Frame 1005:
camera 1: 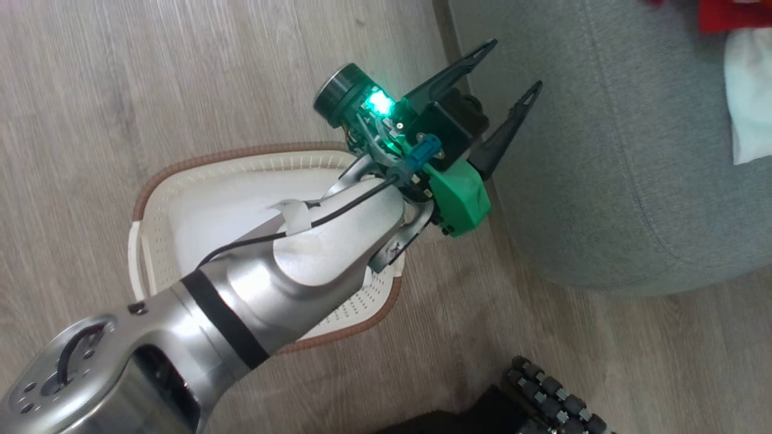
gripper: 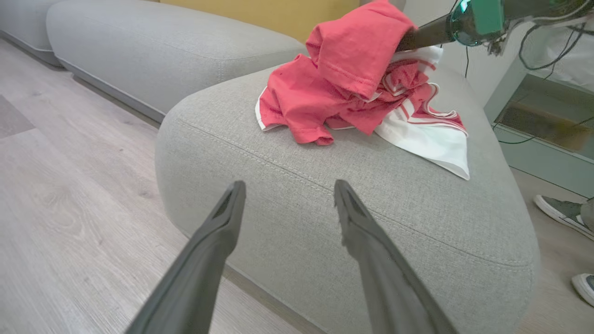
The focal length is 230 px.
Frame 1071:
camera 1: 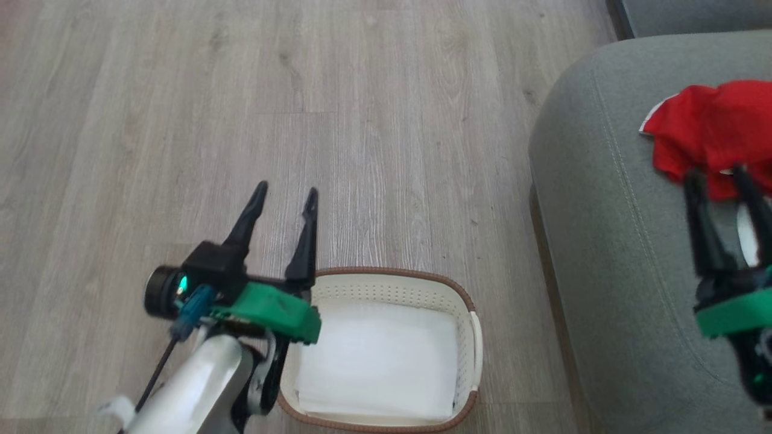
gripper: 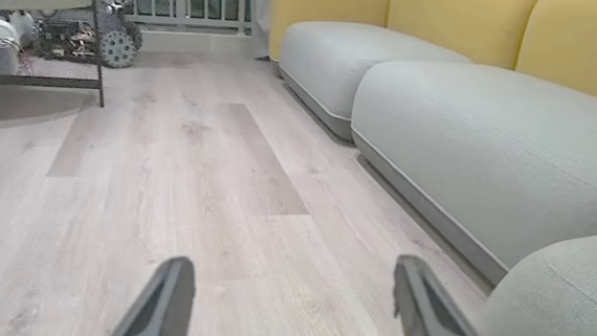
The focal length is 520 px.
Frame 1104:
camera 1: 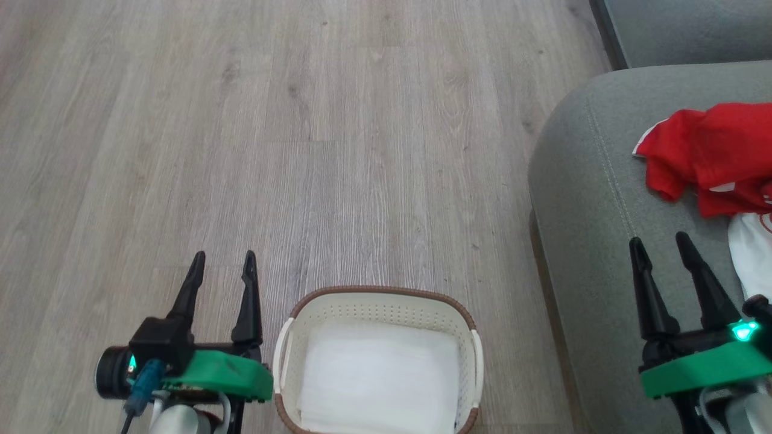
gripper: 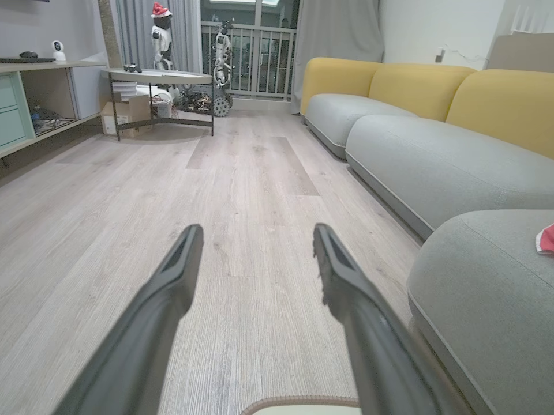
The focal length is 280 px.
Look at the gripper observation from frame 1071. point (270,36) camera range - 120 inches.
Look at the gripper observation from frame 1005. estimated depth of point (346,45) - 9 inches.
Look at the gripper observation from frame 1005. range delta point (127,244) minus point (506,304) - 11 inches.
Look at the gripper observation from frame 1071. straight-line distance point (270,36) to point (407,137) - 72 inches.
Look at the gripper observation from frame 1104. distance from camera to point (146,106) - 84 inches.
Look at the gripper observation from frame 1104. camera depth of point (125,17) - 109 inches.
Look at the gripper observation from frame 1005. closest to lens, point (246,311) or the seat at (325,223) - The seat at (325,223).
